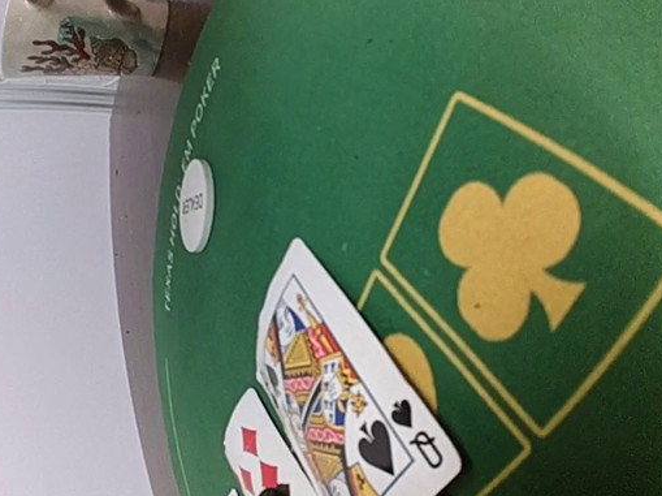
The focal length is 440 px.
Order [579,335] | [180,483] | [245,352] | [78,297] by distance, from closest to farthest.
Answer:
[579,335] < [245,352] < [180,483] < [78,297]

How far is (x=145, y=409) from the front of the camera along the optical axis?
1.318 feet

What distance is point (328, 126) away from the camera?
122 mm

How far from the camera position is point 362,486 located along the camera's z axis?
9.8cm

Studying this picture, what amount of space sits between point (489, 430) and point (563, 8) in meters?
0.080

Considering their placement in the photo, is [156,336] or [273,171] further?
[156,336]

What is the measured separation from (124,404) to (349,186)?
490mm

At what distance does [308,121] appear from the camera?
0.130 meters

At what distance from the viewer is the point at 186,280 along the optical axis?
0.235 meters

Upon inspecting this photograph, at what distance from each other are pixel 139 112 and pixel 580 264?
0.436 meters

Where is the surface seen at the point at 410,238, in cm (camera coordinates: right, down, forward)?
(1.7, -0.2, 9.5)

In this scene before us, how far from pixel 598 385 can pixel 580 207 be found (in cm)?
2.9

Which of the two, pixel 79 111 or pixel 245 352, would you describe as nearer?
pixel 245 352

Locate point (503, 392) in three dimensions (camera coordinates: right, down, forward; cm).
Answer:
(3.2, 2.6, 7.4)

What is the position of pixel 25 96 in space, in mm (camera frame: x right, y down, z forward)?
(-513, -263, 589)

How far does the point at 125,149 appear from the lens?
1.547 ft

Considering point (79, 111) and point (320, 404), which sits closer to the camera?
point (320, 404)

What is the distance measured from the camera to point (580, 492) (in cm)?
5.8

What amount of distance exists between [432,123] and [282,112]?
2.71 inches

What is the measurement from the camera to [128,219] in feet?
1.420

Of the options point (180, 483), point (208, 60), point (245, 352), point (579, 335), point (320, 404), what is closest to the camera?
point (579, 335)

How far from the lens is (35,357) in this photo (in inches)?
17.48

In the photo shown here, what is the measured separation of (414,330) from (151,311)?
0.294 m
